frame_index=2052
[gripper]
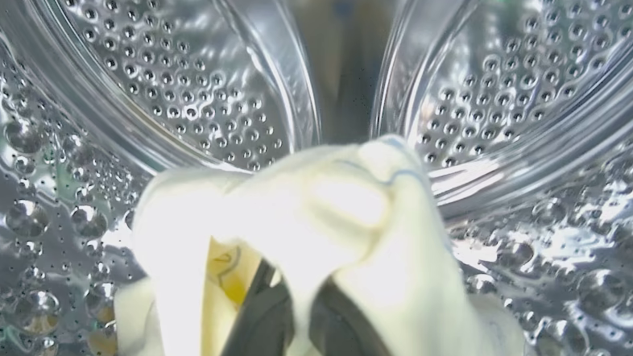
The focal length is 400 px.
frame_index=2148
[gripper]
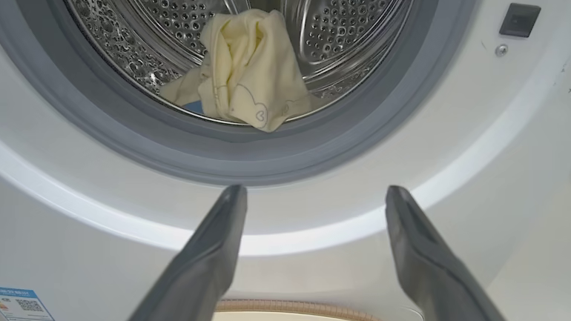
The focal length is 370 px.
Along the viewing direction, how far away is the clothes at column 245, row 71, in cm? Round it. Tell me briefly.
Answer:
Roughly 38 cm.
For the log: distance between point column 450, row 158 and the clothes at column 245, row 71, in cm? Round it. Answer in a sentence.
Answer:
I get 22 cm.
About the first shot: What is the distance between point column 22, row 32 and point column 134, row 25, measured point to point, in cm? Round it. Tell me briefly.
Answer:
Somewhere around 8 cm.
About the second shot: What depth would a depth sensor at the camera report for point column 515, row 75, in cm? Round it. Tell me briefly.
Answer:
About 26 cm from the camera.
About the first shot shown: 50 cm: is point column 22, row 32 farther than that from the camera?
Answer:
nope
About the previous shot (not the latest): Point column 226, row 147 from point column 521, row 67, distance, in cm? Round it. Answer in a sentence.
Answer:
I get 25 cm.
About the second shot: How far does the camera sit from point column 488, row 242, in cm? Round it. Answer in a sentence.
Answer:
It's roughly 36 cm from the lens.
